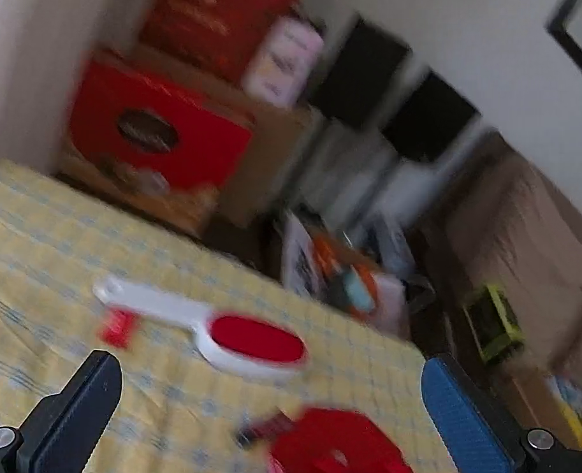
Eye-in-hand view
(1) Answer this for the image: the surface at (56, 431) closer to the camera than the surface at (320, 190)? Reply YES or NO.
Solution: YES
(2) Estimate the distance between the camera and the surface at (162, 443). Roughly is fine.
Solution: 24 cm
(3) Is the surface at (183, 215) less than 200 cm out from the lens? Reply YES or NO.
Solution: YES
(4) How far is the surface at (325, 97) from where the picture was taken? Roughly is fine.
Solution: 80 cm
